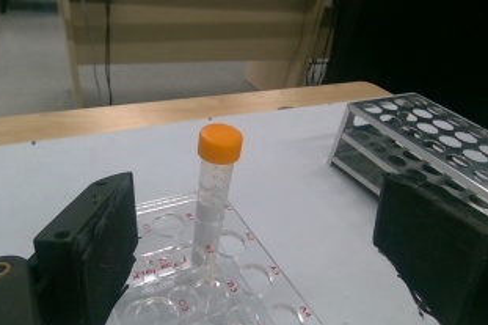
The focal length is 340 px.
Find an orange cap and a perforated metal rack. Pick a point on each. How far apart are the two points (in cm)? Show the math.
Orange cap: pixel (220, 137), depth: about 15.8 cm
Perforated metal rack: pixel (405, 137), depth: about 29.0 cm
Difference in the image plane: about 15.9 cm
Depth difference = 29.0 - 15.8 = 13.2 cm
Distance = sqrt(difference in the image plane^2 + depth difference^2) = sqrt(15.9^2 + 13.2^2) = 20.7 cm
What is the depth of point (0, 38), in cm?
251.0
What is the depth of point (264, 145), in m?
0.393
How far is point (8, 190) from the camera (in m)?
0.286
